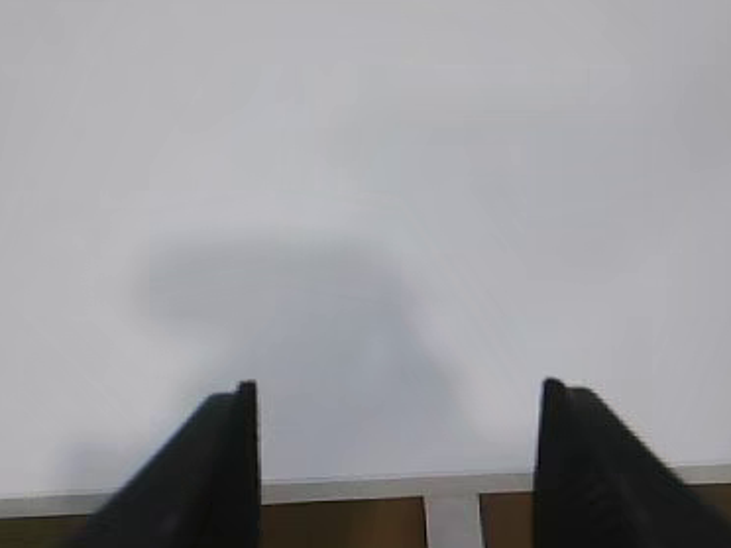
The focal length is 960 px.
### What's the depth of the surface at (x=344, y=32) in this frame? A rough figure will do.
~47 centimeters.

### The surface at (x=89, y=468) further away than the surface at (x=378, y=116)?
No.

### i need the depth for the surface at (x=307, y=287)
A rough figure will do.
~39 centimeters.

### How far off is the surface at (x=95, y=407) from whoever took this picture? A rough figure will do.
~36 centimeters.

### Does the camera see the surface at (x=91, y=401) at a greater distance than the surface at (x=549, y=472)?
Yes.

